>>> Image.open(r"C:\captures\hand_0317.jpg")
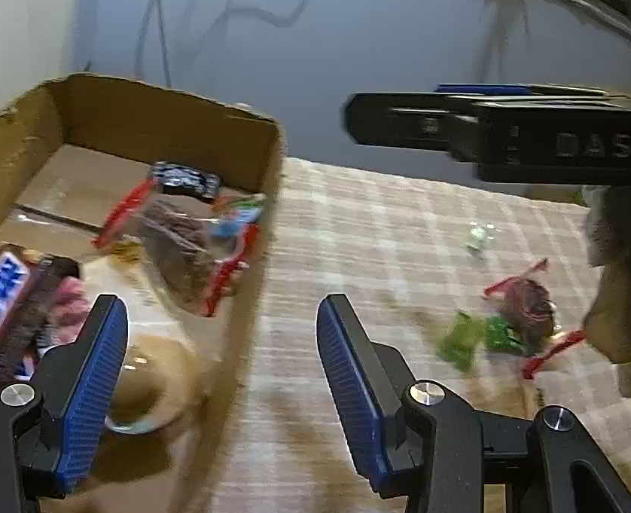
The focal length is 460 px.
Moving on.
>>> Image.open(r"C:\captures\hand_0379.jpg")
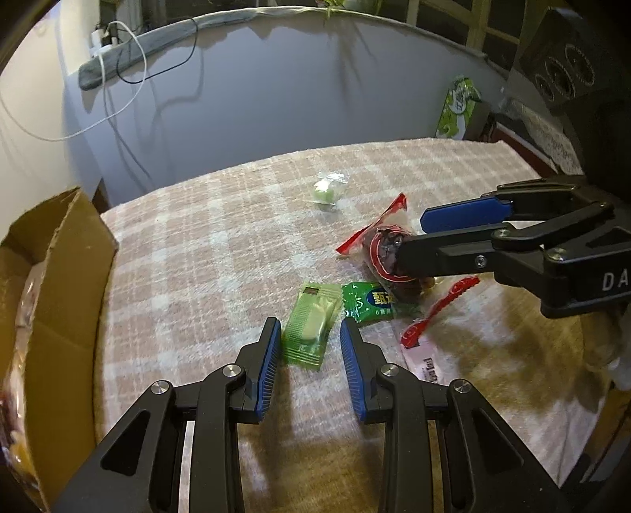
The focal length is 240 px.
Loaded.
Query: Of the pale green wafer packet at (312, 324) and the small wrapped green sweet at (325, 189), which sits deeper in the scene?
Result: the small wrapped green sweet
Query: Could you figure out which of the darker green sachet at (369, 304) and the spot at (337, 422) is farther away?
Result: the darker green sachet at (369, 304)
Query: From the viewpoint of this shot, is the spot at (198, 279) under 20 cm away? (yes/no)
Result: yes
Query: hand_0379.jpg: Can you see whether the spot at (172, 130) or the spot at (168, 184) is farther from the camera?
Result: the spot at (168, 184)
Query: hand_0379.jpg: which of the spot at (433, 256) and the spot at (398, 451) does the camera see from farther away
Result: the spot at (433, 256)
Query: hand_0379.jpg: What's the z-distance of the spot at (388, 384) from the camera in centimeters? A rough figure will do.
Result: about 7 cm
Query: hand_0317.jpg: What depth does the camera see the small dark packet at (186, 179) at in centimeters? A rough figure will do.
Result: about 30 cm
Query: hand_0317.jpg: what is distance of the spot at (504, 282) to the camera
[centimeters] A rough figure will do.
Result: about 32 cm
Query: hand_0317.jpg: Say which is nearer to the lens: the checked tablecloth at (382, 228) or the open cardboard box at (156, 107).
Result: the open cardboard box
